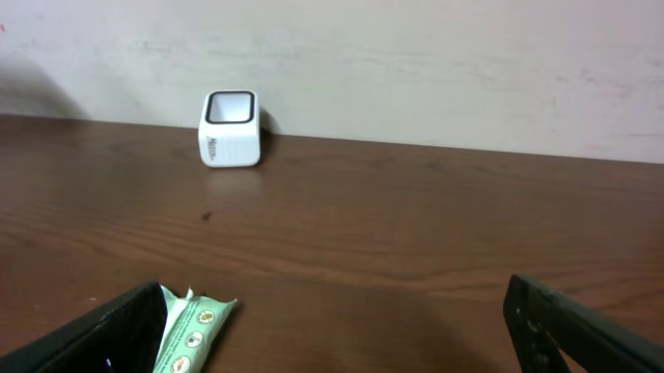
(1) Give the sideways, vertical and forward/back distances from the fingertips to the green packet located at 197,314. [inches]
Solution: 3.9 inches left; 4.8 inches down; 4.6 inches forward
